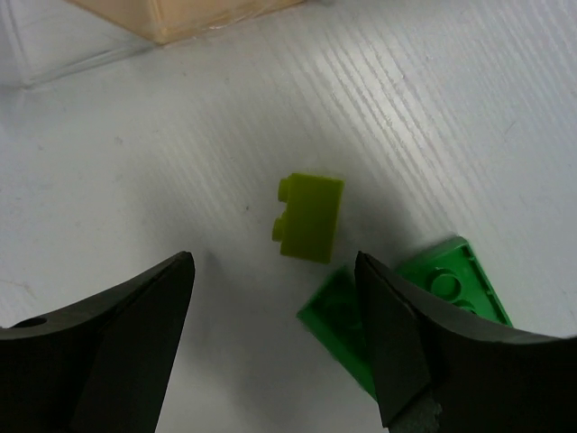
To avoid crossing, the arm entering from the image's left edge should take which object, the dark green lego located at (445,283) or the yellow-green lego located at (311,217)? the yellow-green lego
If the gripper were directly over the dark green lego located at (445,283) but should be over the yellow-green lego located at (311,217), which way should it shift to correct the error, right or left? left
